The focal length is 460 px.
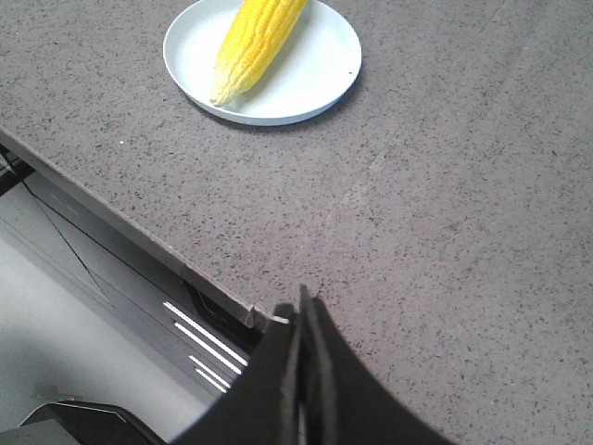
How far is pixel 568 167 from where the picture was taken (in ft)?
1.311

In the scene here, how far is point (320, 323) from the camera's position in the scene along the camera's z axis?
0.326 ft

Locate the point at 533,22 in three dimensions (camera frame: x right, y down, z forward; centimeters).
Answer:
(26.7, -21.1, 51.3)

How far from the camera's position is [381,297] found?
323 mm

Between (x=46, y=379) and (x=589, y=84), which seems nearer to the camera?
(x=589, y=84)

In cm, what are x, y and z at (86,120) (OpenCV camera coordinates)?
(-17.6, -7.7, 39.1)

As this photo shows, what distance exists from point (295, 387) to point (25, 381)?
1218 mm

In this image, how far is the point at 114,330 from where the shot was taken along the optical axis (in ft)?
3.750

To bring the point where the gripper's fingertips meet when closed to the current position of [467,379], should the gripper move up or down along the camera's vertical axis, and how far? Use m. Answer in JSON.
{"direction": "down", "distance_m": 0.076}

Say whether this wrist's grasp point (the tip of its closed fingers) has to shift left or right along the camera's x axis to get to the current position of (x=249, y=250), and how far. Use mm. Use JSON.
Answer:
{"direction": "left", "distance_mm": 35}

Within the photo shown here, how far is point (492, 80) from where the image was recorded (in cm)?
45.6

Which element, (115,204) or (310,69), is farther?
(310,69)

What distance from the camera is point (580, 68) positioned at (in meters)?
0.476

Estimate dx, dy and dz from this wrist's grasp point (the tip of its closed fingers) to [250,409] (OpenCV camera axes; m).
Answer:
(-0.010, -0.002, -0.047)

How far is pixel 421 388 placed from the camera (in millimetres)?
291

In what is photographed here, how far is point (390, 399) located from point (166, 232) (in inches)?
11.30

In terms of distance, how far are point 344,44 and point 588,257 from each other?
283 mm

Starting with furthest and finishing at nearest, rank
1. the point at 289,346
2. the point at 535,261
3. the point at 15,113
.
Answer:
the point at 15,113
the point at 535,261
the point at 289,346

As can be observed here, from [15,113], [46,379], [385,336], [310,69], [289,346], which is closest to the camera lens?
[289,346]

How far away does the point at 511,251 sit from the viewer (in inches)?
13.77

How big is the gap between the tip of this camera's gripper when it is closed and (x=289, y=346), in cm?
2.7

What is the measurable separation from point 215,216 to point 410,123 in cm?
19.7

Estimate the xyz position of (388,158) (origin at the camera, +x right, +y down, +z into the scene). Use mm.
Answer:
(82, -45, 392)

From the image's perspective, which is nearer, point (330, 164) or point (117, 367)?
point (330, 164)

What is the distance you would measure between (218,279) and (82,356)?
953mm

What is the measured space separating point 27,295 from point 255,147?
1.056 meters

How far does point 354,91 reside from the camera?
435mm
